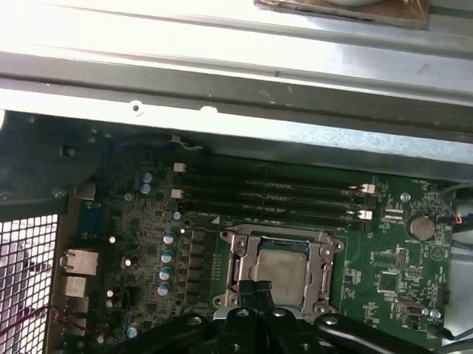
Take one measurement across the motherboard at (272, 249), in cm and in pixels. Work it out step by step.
True span: about 28.9 cm
Opposite edges: (89, 249), (449, 249)
Span in the image = 449 - 89 = 360 px
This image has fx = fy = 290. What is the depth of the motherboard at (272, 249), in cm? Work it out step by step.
Depth = focal length * true span / span in the image = 290 * 28.9 / 360 = 23.3 cm
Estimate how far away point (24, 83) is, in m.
0.092
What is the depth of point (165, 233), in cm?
23.9
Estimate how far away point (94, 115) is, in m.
0.092
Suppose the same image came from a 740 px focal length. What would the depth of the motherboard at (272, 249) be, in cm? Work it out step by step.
Depth = focal length * true span / span in the image = 740 * 28.9 / 360 = 59.4 cm
